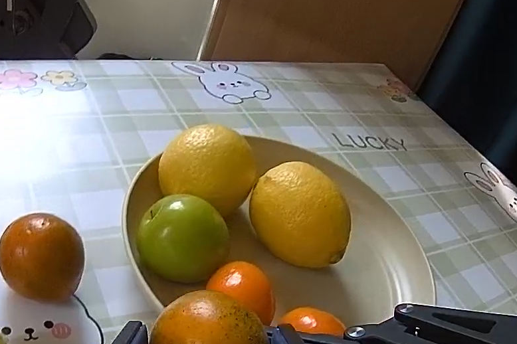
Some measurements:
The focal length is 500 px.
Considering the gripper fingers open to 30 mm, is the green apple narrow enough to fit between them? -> no
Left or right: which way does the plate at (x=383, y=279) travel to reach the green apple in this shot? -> left
